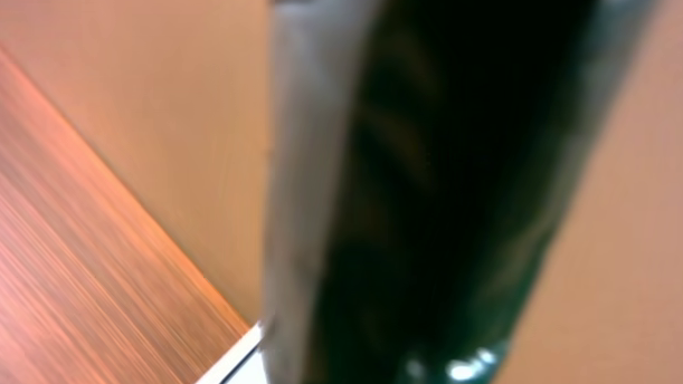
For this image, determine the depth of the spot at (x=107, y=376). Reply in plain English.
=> It's about 28.6cm away.
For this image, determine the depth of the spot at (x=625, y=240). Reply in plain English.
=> It's about 26.4cm away.
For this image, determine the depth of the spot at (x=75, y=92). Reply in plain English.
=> It's about 46.0cm away.
